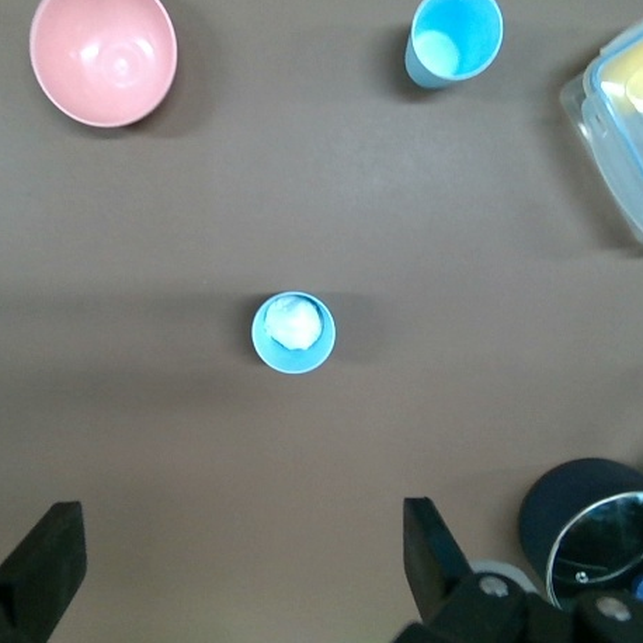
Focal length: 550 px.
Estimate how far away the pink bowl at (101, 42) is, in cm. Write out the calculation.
Actual span ≈ 13.3 cm
Edge pixels: (30, 47), (176, 47)
Span in the image = 176 - 30 = 146 px
Distance = focal length * actual span / span in the image = 550 * 13.3 / 146 = 50.1 cm
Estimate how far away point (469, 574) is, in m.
0.11
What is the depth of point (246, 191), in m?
0.56
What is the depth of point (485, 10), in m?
0.46
